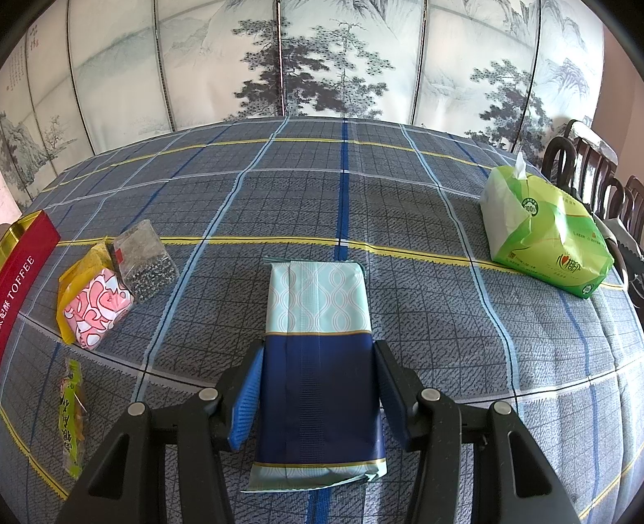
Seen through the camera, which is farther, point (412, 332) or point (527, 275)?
point (527, 275)

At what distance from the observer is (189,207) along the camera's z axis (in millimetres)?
212

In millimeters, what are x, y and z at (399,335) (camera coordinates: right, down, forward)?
(43, 40, 129)

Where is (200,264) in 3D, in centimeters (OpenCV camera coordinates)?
(-8.5, 0.1, 16.3)

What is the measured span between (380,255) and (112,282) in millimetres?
179

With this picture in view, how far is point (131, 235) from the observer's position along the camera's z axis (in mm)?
147

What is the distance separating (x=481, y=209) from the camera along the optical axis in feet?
0.70

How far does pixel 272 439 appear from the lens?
7.8 cm

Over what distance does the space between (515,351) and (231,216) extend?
0.23m

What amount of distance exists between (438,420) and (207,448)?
0.213ft

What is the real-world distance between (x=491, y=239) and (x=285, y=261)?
16.8 cm

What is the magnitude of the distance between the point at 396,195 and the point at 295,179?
0.320 feet

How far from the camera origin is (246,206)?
0.687ft

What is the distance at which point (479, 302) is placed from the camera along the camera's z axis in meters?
0.14

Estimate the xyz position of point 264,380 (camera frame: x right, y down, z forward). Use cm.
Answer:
(-2.4, 4.9, 9.5)

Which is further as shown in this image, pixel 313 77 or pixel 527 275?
pixel 313 77

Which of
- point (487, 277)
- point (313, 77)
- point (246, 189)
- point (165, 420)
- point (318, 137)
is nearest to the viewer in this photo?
point (165, 420)

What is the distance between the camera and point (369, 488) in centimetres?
7.4

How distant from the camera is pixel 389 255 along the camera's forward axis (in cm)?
17.1

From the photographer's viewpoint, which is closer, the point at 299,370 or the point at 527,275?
the point at 299,370

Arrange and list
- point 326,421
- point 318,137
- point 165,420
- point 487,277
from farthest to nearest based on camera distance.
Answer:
point 318,137 → point 487,277 → point 326,421 → point 165,420

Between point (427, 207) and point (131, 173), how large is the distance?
0.41 meters

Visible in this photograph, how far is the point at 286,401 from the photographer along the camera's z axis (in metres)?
0.09
